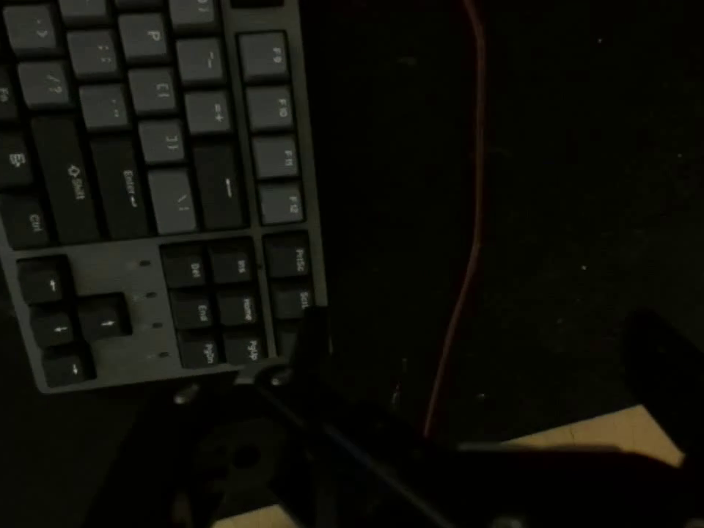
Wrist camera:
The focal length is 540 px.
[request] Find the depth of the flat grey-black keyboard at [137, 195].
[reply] 21.0cm.
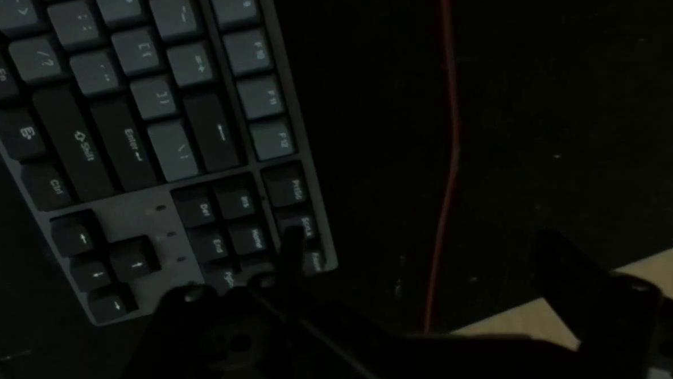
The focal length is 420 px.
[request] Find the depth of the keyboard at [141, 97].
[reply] 16.6cm.
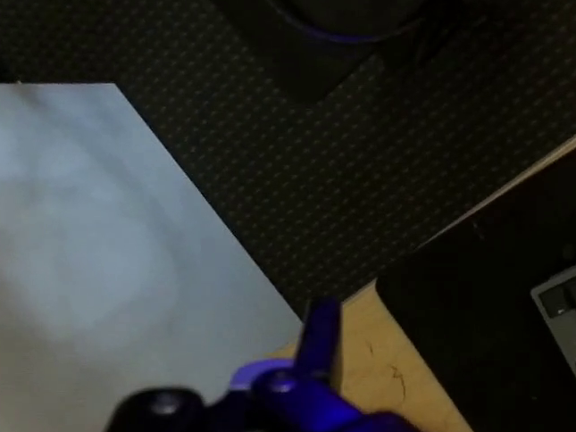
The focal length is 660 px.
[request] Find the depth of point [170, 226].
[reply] 132.7cm.
